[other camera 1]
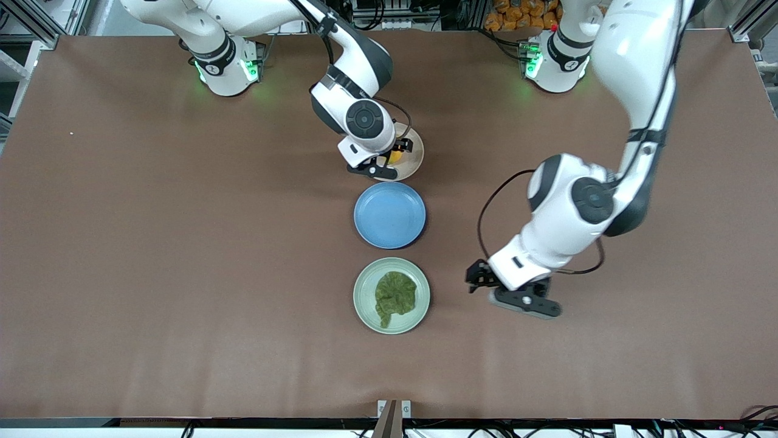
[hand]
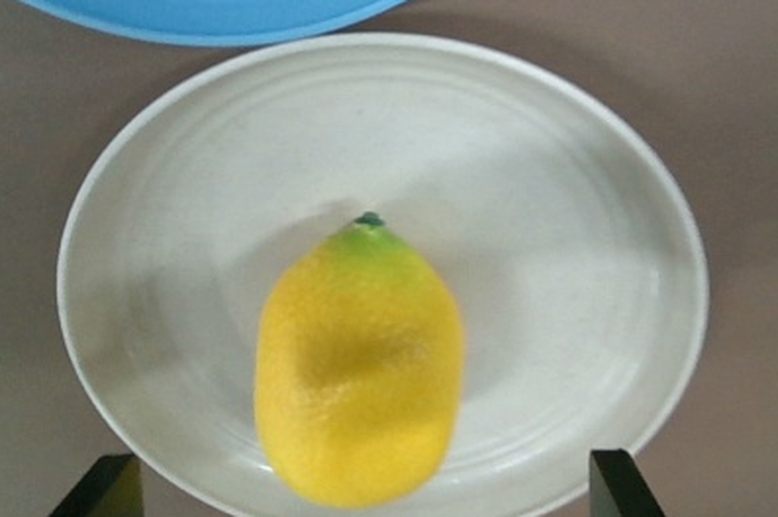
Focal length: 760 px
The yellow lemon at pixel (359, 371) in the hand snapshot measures 2.3 inches across.
